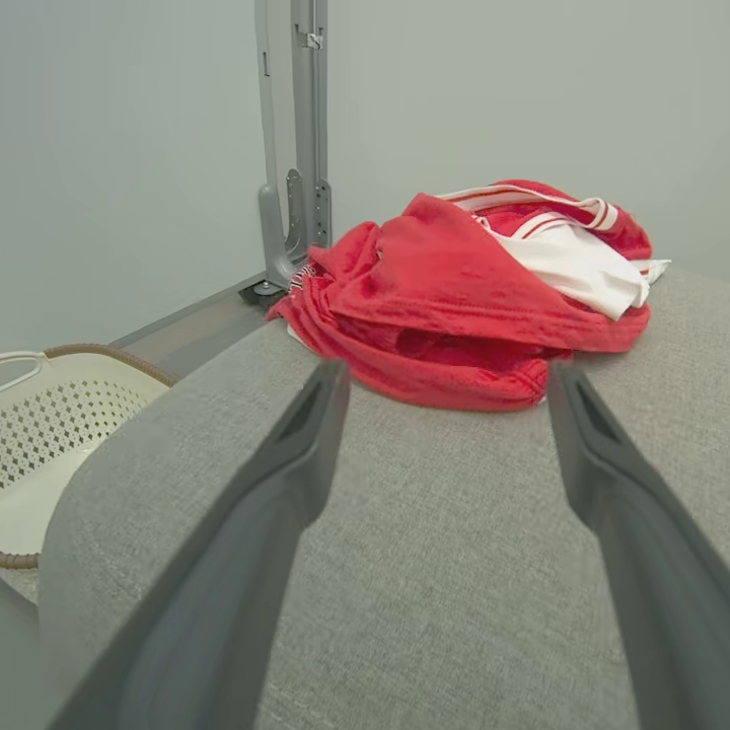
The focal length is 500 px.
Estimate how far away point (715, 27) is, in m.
0.57
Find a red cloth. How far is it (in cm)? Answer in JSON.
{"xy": [417, 302], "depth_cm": 26.5}
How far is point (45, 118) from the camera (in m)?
0.55
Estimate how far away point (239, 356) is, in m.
0.30
